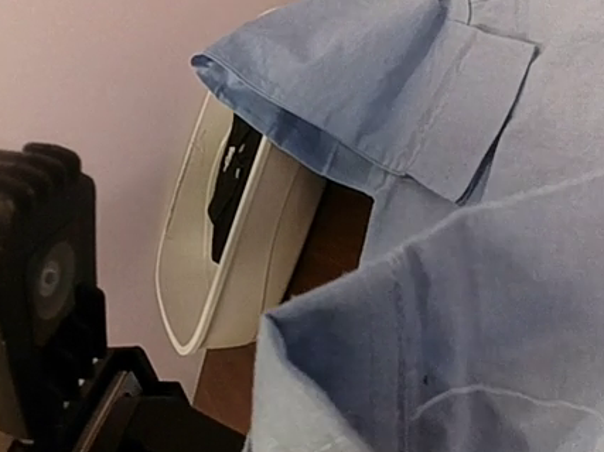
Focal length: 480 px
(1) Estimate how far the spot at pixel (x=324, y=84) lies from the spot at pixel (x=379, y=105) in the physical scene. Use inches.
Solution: 1.7 inches
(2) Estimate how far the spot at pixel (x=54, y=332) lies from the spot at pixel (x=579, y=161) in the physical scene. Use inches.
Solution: 8.8 inches
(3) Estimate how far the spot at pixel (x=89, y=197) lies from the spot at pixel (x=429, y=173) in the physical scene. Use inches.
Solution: 9.6 inches
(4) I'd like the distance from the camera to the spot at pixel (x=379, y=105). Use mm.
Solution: 336 millimeters
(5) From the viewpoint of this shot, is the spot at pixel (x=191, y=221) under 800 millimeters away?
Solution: yep
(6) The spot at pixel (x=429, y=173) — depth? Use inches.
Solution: 11.8 inches
